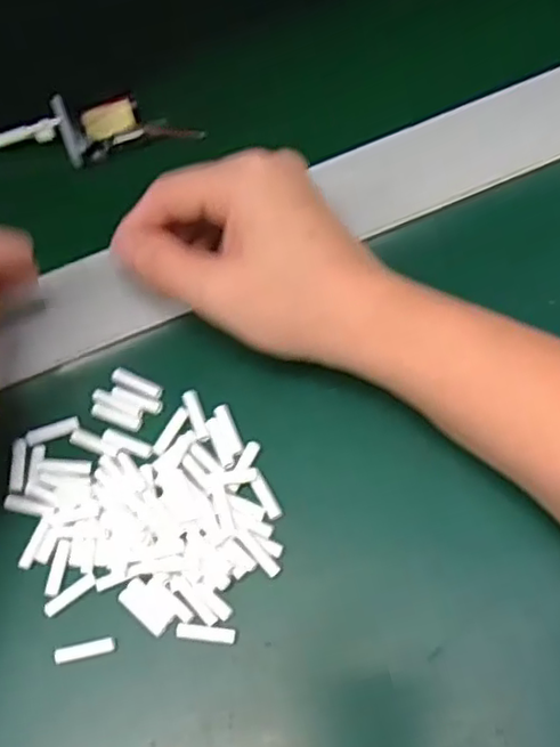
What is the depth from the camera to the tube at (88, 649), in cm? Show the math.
Edge pixels: (53, 658), (116, 644)
True size across the line of sight ≈ 2.5 cm
Size in pixels = √((116 − 53)² + (658 − 644)²) = 65 px
Focal length ≈ 720 px
Distance from the camera = focal length × true size ÷ size in pixels = 720 × 2.5 ÷ 65 = 27.7 cm
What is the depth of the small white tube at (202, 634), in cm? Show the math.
Edge pixels: (175, 631), (236, 637)
True size across the line of sight ≈ 2.3 cm
Size in pixels = √((236 − 175)² + (637 − 631)²) = 61 px
Distance from the camera = focal length × true size ÷ size in pixels = 720 × 2.3 ÷ 61 = 27.1 cm
